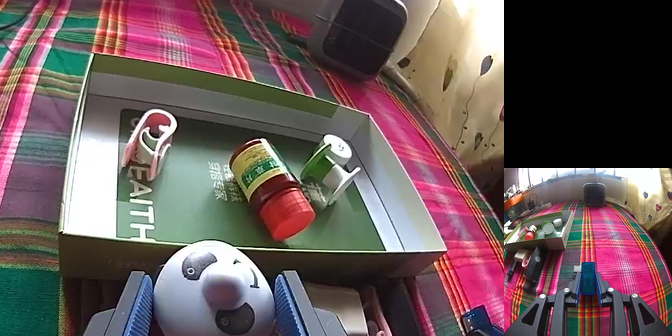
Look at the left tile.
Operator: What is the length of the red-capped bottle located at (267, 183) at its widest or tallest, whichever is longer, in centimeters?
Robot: 6.1 cm.
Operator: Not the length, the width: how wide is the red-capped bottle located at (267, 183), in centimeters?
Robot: 3.0 cm.
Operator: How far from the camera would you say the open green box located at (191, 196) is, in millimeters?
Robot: 211 mm.
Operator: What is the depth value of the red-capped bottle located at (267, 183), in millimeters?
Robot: 197 mm.
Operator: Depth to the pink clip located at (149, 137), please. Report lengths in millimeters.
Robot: 211 mm.
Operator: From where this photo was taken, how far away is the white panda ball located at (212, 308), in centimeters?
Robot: 10.6 cm.
